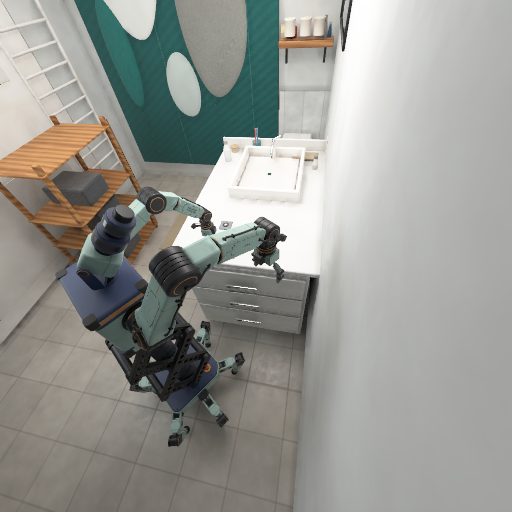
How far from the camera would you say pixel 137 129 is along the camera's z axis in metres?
3.232

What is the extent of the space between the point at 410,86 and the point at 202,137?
10.506 ft

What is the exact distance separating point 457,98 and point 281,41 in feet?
8.448

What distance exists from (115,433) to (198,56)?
3288 mm

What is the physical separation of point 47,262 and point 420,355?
10.295ft

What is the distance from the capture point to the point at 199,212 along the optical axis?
1.290 metres

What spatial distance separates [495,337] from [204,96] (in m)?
3.260

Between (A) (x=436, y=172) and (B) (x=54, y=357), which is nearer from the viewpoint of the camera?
(A) (x=436, y=172)

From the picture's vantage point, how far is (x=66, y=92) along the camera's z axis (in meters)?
2.535

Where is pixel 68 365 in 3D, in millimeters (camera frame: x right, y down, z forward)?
(-1513, 883, 2032)

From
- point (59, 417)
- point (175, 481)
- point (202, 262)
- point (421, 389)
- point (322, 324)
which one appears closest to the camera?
point (421, 389)

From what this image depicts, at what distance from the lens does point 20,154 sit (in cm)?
188.1

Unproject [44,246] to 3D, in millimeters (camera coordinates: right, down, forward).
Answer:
(-2036, -91, 2425)

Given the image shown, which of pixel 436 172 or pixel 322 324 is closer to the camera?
pixel 436 172

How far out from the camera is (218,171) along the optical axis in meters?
2.097

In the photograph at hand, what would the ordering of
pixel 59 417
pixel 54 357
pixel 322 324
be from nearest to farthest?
1. pixel 322 324
2. pixel 59 417
3. pixel 54 357

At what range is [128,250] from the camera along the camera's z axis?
263.1 centimetres

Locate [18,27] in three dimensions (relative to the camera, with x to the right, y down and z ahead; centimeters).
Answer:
(-190.9, -183.6, 202.4)

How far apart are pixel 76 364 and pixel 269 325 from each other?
5.220ft

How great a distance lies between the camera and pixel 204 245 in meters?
0.619

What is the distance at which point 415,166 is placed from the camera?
0.936 feet

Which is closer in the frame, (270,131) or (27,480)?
(27,480)

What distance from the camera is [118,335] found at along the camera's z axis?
2.740 ft
